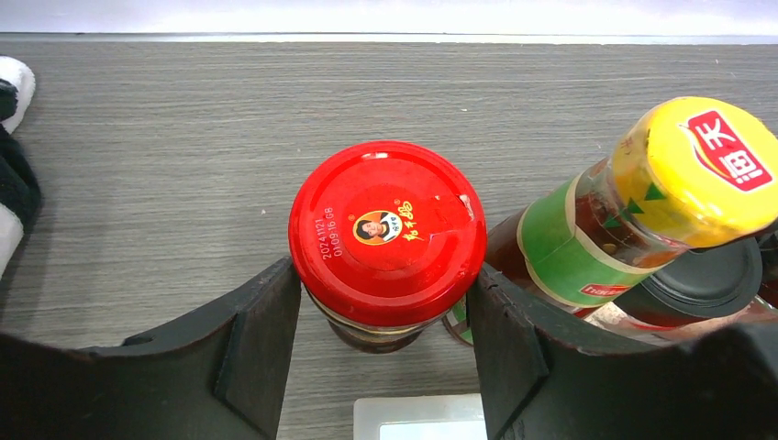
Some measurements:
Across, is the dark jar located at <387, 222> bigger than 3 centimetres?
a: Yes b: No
a
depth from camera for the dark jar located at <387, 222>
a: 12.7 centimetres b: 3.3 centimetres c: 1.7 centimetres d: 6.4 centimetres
a
